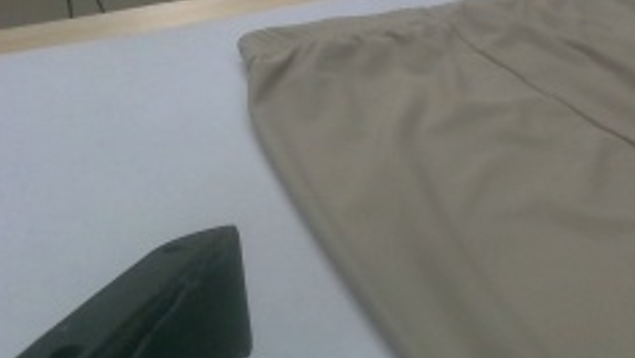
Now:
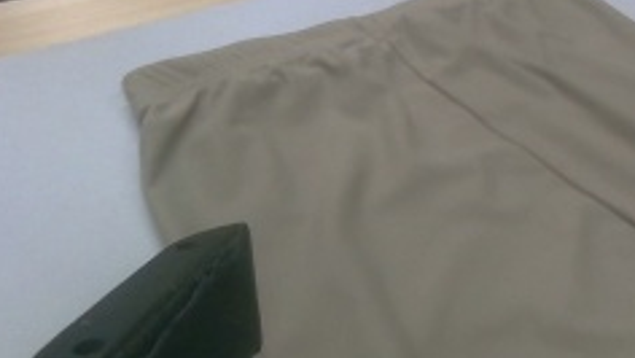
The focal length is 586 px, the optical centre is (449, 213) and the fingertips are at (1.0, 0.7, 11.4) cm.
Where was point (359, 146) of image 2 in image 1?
[417, 91]
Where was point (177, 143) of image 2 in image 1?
[277, 81]
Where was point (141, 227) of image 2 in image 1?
[244, 135]
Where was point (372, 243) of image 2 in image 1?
[421, 154]
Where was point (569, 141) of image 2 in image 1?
[597, 95]
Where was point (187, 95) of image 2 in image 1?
[285, 50]
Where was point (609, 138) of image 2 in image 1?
[634, 94]
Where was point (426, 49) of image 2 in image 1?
[480, 29]
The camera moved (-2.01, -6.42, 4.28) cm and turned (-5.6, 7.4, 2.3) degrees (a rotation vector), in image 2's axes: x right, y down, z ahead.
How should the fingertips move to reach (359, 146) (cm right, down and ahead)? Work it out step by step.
Match in image 1: (417, 91)
Lens distortion: small
Without the rotation = (417, 91) rotated by (5.6, -7.4, -2.3) degrees = (332, 30)
Disparity in y = 30 − 146 = -116 px
Pixels from centre = 30 − 213 = -183 px
Depth = (focal length × move down − pixels from centre × move ahead) ÷ disparity = (586 × (-6.42) − (-183) × 4.28) ÷ (-116) = (-3762.12 − (-783.24)) ÷ (-116) = -2978.88 ÷ (-116) = 25.7 cm
Right of the camera = (x − centre x) × depth ÷ focal length = (359 − 449) × 25.7 ÷ 586 = -3.9 cm
Down from the camera = (y − centre y) × depth ÷ focal length = (146 − 213) × 25.7 ÷ 586 = -2.9 cm
Offset = (right, down, depth) − fingertips = (-3.9, -2.9, 25.7) − (1.0, 0.7, 11.4) = (-4.9, -3.6, 14.3) cm
Between the fingers? no
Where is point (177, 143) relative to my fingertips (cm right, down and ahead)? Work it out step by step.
Match in image 1: (277, 81)
Lens distortion: small
Without the rotation = (277, 81) rotated by (5.6, -7.4, -2.3) degrees = (178, 20)
Disparity in y = 20 − 143 = -123 px
Pixels from centre = 20 − 213 = -193 px
Depth = (focal length × move down − pixels from centre × move ahead) ÷ disparity = (586 × (-6.42) − (-193) × 4.28) ÷ (-123) = (-3762.12 − (-826.04)) ÷ (-123) = -2936.08 ÷ (-123) = 23.9 cm
Right of the camera = (x − centre x) × depth ÷ focal length = (177 − 449) × 23.9 ÷ 586 = -11.1 cm
Down from the camera = (y − centre y) × depth ÷ focal length = (143 − 213) × 23.9 ÷ 586 = -2.9 cm
Offset = (right, down, depth) − fingertips = (-11.1, -2.9, 23.9) − (1.0, 0.7, 11.4) = (-12.1, -3.6, 12.5) cm
Between the fingers? no
